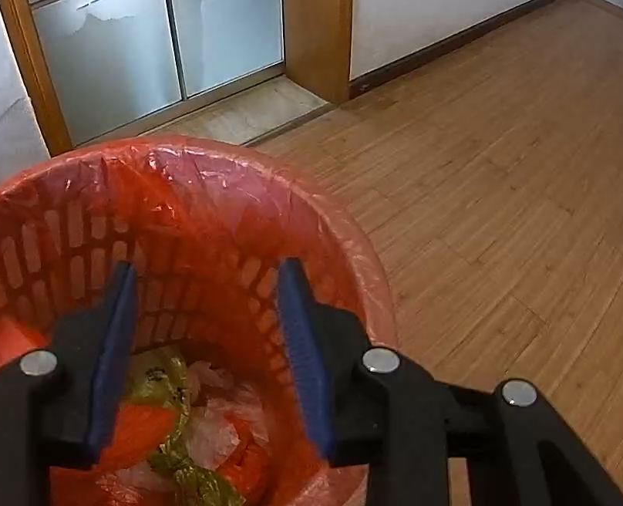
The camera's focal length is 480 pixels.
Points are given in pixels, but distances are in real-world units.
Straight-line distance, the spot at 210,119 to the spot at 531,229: 114 centimeters.
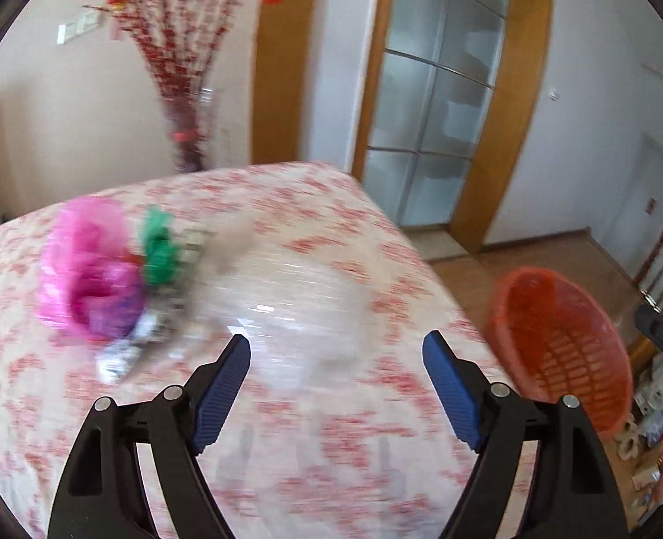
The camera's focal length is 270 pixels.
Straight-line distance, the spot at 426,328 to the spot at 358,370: 8 centimeters.
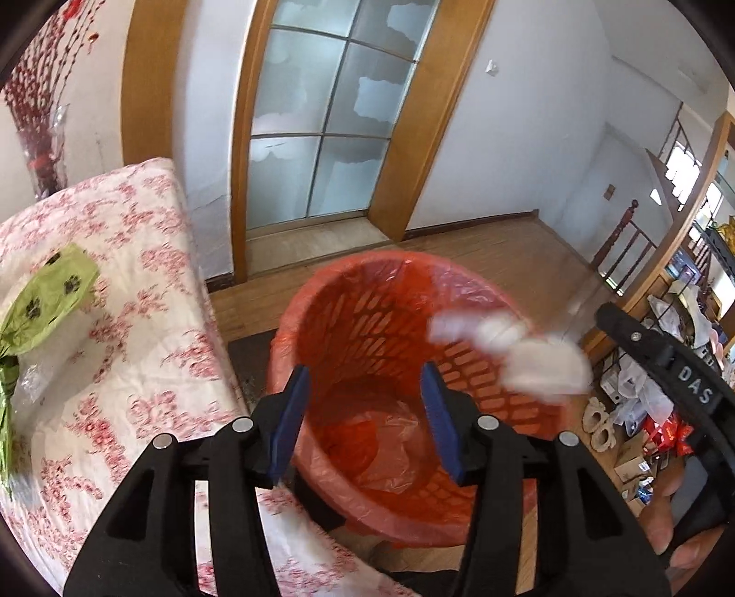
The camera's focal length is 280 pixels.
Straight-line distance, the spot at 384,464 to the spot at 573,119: 351 centimeters.
